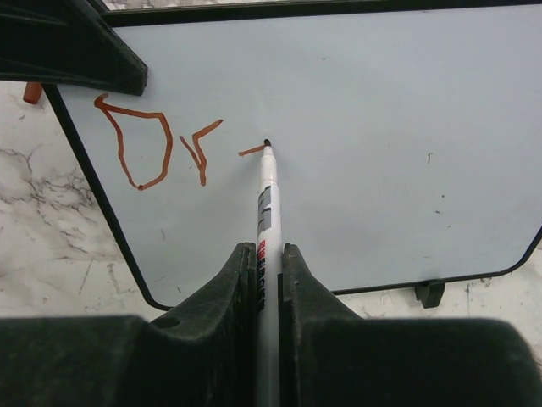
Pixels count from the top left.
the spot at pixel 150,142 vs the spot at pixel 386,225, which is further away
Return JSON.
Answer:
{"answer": "spot at pixel 386,225"}
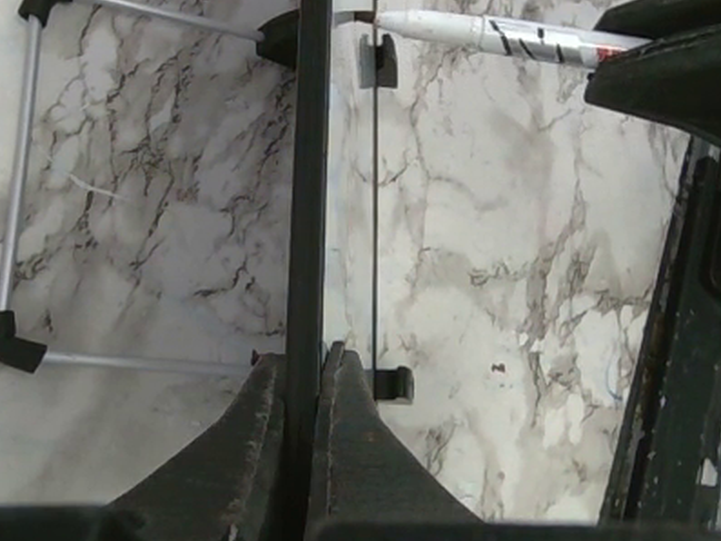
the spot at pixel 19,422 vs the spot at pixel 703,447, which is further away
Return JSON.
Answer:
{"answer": "spot at pixel 703,447"}
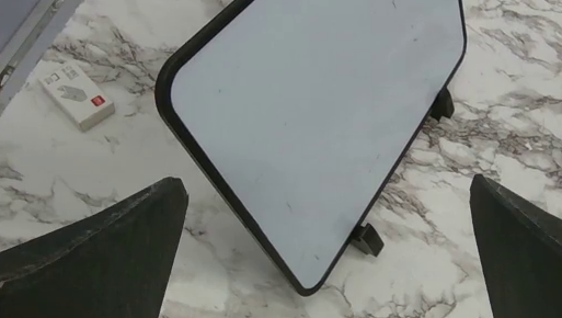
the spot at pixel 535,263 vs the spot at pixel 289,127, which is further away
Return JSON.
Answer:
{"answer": "spot at pixel 289,127"}
